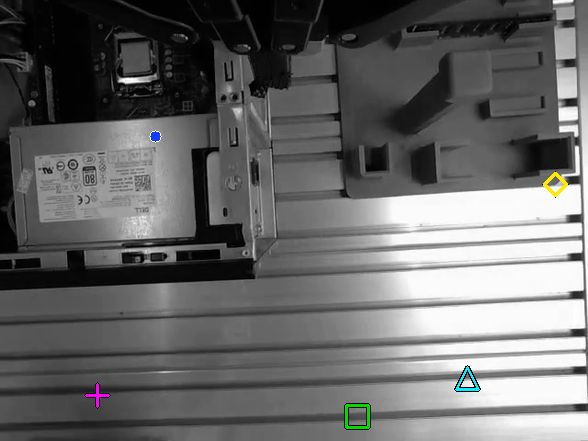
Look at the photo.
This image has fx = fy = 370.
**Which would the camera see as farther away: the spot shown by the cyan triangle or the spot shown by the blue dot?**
the spot shown by the cyan triangle

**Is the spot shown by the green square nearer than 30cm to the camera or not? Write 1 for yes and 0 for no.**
0

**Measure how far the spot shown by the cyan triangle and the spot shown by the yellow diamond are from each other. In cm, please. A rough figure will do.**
about 22cm

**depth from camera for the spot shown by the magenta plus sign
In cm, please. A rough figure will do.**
about 39cm

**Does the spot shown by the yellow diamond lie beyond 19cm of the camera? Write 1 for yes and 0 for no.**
1

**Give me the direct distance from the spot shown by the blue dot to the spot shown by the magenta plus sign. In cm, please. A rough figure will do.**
about 32cm

